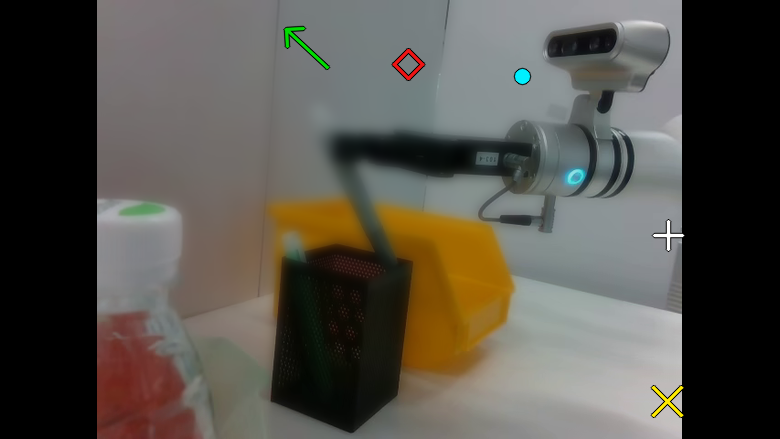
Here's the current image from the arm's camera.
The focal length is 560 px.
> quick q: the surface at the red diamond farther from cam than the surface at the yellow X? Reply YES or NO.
YES
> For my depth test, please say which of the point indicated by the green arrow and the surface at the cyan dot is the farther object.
The surface at the cyan dot
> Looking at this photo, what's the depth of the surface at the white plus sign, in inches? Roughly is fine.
~33 inches
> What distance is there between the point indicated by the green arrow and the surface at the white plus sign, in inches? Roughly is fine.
~25 inches
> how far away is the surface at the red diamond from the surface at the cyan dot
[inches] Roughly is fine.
~7 inches
